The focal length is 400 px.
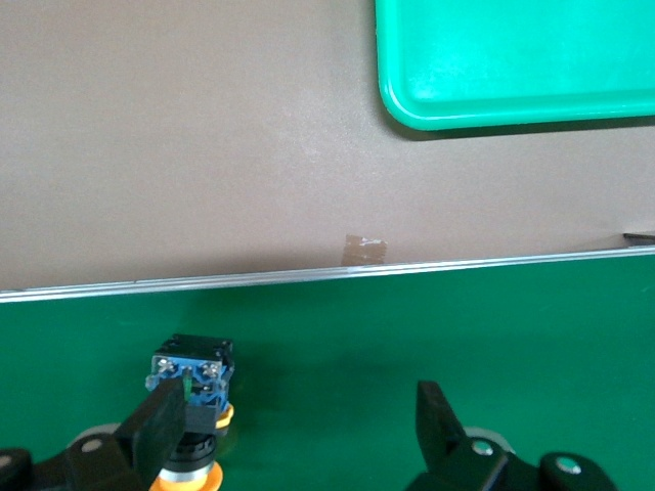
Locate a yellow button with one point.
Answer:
[189,393]

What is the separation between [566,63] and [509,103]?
5.3 cm

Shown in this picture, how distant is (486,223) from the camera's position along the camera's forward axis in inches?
11.03

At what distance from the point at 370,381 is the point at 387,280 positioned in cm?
5.6

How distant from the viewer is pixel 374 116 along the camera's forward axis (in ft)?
0.885

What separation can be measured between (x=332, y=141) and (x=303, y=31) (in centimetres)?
7.5

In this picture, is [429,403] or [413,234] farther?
[413,234]

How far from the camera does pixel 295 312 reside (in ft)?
0.692

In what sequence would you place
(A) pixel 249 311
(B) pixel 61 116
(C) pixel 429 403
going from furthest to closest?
(B) pixel 61 116, (A) pixel 249 311, (C) pixel 429 403

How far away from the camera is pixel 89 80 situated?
26.4 cm

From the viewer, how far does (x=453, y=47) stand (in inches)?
10.38

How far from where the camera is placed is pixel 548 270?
0.211 m

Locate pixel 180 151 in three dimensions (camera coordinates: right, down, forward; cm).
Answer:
(-10.3, -6.6, 27.1)

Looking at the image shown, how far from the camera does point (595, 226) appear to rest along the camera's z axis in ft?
0.923

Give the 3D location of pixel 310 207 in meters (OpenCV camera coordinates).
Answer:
(-0.014, -0.028, 0.277)

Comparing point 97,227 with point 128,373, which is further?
point 97,227

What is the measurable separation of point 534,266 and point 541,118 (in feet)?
0.334

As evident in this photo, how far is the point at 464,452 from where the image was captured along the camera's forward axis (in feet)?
0.338
